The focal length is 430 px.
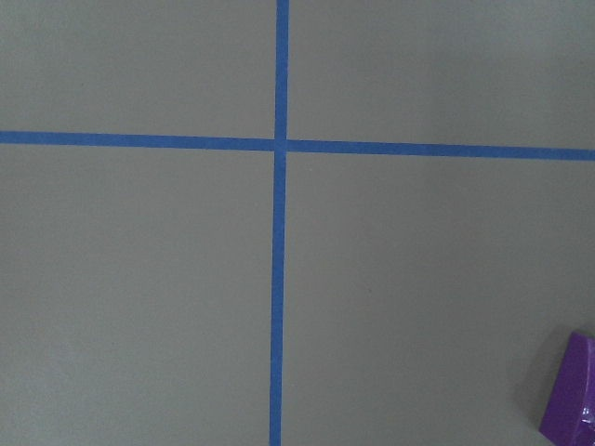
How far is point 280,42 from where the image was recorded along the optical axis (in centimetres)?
34.8

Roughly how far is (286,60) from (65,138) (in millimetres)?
186

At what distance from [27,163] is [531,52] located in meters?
0.422

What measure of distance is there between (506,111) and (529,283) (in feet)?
0.486

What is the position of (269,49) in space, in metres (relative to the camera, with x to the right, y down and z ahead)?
(-0.023, -0.142, 0.348)

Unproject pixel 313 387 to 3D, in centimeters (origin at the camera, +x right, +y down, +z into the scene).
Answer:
(1.3, 13.7, 36.4)

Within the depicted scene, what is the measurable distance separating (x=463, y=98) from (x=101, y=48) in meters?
0.295

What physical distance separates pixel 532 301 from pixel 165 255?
314mm

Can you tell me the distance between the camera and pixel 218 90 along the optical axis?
347 millimetres

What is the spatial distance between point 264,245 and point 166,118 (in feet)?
0.421

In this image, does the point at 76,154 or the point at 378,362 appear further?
the point at 378,362

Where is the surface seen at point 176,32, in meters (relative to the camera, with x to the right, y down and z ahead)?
(-0.097, -0.154, 0.343)

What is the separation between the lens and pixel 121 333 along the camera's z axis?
0.351 metres

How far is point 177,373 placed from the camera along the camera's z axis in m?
0.356

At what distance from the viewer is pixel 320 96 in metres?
0.353

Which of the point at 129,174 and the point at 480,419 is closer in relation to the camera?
the point at 129,174

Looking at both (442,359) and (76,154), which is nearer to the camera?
(76,154)

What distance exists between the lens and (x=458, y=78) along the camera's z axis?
0.359 metres

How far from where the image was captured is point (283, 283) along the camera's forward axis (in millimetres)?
358

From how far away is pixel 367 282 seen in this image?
14.27 inches

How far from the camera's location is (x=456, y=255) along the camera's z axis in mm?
366
